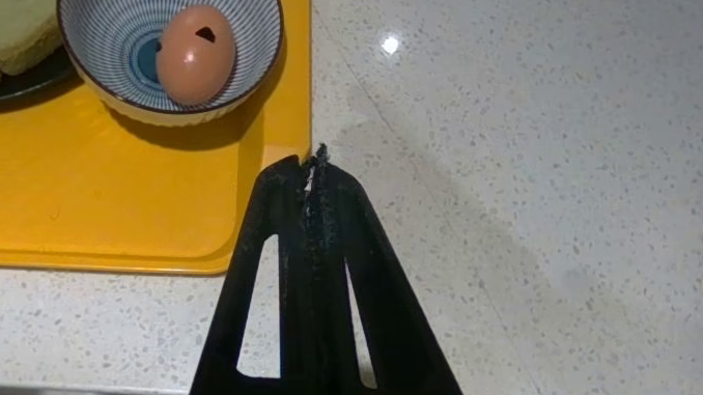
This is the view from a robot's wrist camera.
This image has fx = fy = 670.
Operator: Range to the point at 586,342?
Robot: 0.388 meters
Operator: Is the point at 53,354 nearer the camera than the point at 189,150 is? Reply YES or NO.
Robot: YES
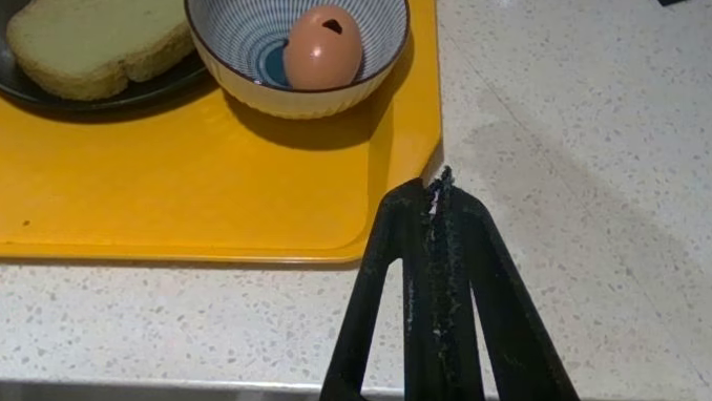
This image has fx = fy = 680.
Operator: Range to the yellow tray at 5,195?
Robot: 0.370 meters
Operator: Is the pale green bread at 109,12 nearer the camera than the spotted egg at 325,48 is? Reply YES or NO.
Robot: NO
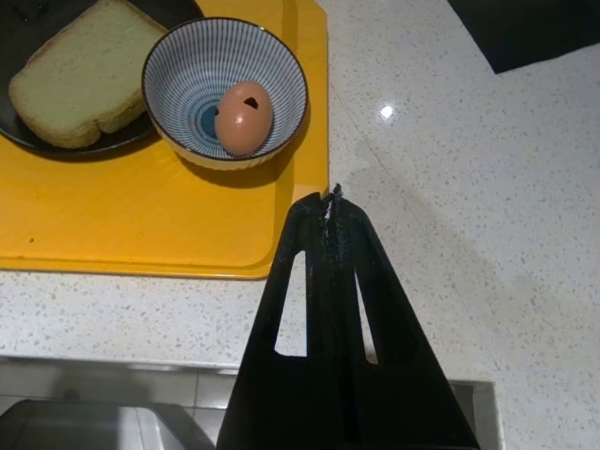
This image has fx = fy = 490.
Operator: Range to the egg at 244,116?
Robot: 0.339 meters
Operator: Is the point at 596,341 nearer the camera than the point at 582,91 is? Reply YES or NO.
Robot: YES
